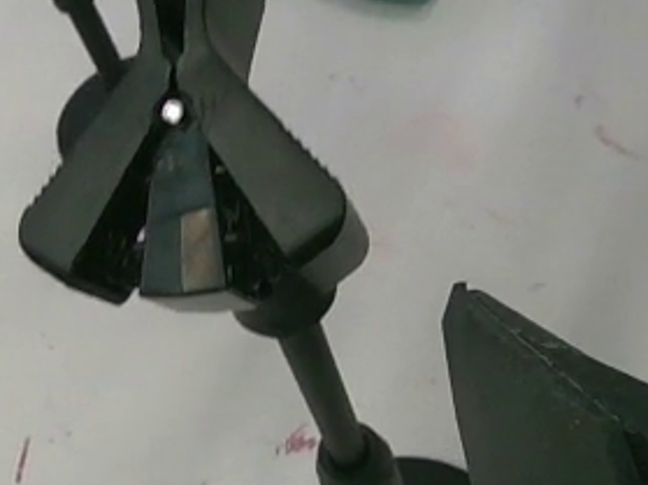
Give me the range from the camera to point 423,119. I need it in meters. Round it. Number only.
0.54
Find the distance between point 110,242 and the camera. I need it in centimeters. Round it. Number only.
14
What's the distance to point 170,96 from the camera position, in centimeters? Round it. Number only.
14
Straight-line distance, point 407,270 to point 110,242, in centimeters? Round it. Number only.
35
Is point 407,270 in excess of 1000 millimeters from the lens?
No.
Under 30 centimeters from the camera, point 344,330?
No.
